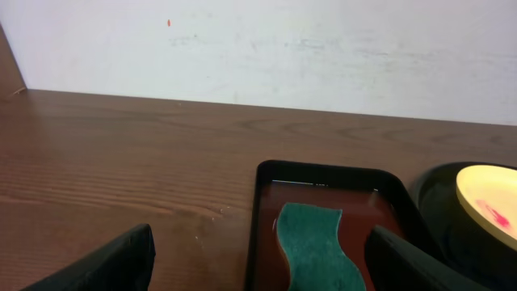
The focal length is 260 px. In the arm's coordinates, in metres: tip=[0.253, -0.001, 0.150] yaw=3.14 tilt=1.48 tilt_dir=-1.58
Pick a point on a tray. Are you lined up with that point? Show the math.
Tray: pixel (266, 211)
Where the gripper would land if it went straight down: below the image
Offset right in the image ≈ 0.022 m
Offset up in the image ≈ 0.172 m
Image right, in the arm's axes = (cos(yaw), sin(yaw)) = (cos(3.14), sin(3.14)) = (-1.000, 0.002)
Image up, in the arm's axes = (-sin(yaw), cos(yaw)) = (-0.002, -1.000)
Move = offset right * image right + offset up * image up = 0.022 * (-1.000, 0.002) + 0.172 * (-0.002, -1.000) = (-0.022, -0.172) m
Goal = tip + move = (0.253, -0.001) + (-0.022, -0.172) = (0.231, -0.173) m
Length of the move = sqrt((-0.022)^2 + (-0.172)^2) = 0.173 m
Lined up (within 0.02 m)? 0.173 >= 0.02, so no
